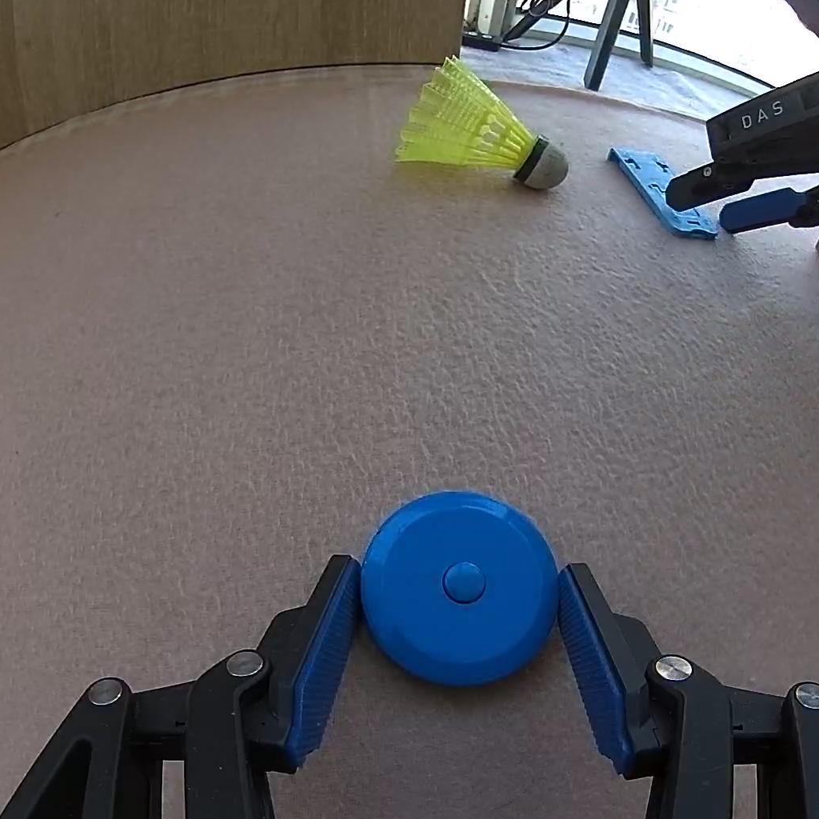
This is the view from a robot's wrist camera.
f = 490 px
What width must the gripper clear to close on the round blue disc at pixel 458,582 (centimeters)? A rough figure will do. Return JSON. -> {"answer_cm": 5}
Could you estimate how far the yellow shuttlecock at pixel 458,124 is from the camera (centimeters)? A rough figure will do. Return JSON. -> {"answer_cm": 19}
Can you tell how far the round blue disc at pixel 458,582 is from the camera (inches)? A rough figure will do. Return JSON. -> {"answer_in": 4}
